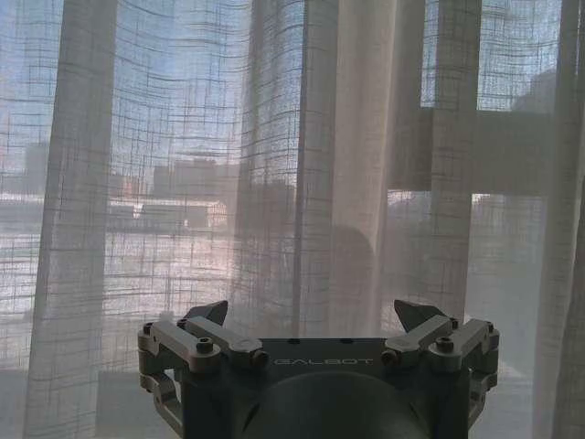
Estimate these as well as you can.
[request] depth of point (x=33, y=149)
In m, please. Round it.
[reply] 0.39 m
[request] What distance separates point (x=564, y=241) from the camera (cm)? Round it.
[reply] 37 cm
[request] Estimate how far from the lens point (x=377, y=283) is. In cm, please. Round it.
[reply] 39 cm
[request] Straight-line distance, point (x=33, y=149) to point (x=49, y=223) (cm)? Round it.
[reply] 12 cm
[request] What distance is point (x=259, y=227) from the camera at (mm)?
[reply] 355 mm
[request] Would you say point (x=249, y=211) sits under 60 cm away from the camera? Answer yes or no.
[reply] yes
